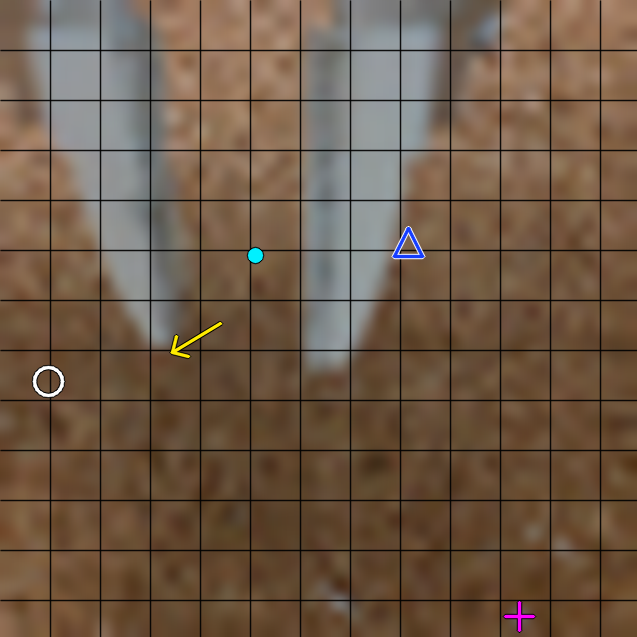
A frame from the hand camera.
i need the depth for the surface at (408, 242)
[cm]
Around 23.6 cm.
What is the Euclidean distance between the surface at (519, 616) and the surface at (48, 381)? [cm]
Somewhere around 7.7 cm.
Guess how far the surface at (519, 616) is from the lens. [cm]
Its depth is about 20.7 cm.
